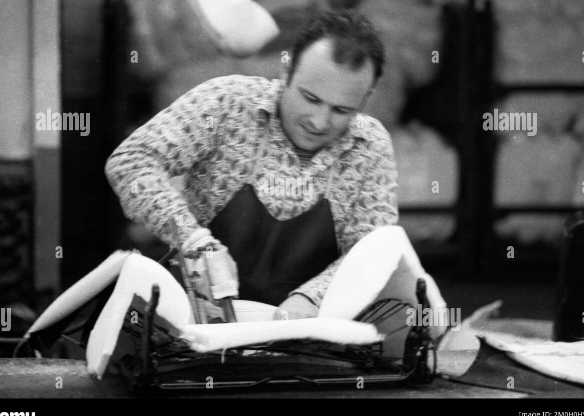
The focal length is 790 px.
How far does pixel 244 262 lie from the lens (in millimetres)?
3015

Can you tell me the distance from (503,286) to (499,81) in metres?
0.82

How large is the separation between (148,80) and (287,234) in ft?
2.69

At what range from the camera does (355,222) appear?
3.04 meters

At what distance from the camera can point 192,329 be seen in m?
2.83

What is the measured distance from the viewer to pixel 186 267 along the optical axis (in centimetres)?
293

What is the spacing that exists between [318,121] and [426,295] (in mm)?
792

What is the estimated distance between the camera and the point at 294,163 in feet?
10.00

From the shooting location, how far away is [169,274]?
2.89 metres

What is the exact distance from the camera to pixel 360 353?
2.93 m

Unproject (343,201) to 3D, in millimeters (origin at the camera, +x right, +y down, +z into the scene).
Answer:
(198, -26, 3045)

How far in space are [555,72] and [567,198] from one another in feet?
1.65

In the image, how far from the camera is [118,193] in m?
3.03

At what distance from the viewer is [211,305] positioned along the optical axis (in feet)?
9.70

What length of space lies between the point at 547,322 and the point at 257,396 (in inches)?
48.1

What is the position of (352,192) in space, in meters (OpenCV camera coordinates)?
(0.23, -0.06, 3.06)

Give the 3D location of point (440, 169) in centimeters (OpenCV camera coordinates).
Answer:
(59, -16, 318)

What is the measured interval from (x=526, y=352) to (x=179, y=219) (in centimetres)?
144
